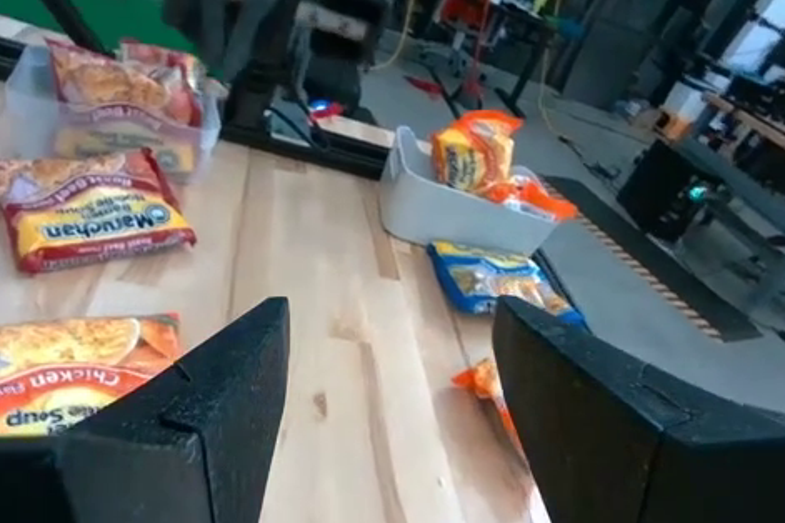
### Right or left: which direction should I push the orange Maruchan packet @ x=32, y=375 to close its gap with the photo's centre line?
Right

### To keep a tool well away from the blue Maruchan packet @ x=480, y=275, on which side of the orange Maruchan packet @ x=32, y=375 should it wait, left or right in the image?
Left

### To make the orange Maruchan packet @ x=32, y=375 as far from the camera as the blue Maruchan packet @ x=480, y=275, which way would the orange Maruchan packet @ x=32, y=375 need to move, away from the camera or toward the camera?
Away from the camera

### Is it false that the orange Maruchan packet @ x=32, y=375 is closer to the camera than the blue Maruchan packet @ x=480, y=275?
No

